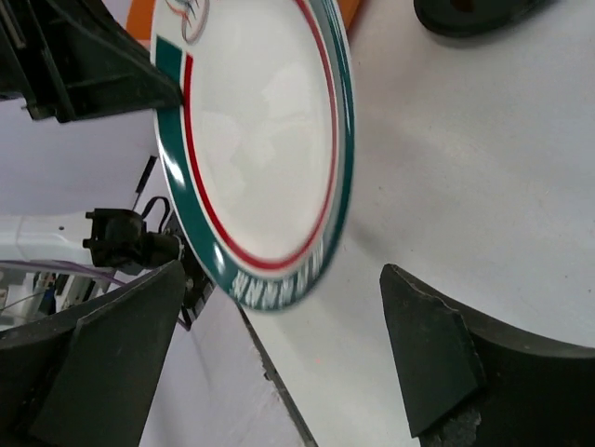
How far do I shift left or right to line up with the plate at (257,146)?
For the plate: 1.8 cm to the left.
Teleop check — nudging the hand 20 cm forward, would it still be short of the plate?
No.
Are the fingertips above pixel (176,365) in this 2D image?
Yes.
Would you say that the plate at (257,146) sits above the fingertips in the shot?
Yes.
